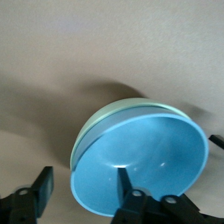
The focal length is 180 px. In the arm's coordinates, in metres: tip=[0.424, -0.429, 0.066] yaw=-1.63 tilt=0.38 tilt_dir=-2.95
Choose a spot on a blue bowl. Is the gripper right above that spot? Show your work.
Blue bowl: pixel (151, 159)
Spot straight below the gripper: (83, 164)
Gap right in the picture ≈ 0.082 m
Gap up in the picture ≈ -0.019 m (measured in the arm's xy plane; from this camera angle, the point appears above the landing spot)
Picture right, in the arm's axes = (cos(yaw), sin(yaw)) = (cos(-1.63), sin(-1.63)) = (-0.059, -0.998)
Picture up, in the arm's axes = (-sin(yaw), cos(yaw)) = (0.998, -0.059)
Move = gap right · picture right + gap up · picture up = 0.082 · (-0.059, -0.998) + (-0.019) · (0.998, -0.059) = (-0.024, -0.081) m
Goal = tip + move = (0.424, -0.429) + (-0.024, -0.081) = (0.400, -0.510) m
Length of the move = √((-0.024)² + (-0.081)²) = 0.084 m
Lined up (within 0.02 m)? 0.084 ≥ 0.02, so no
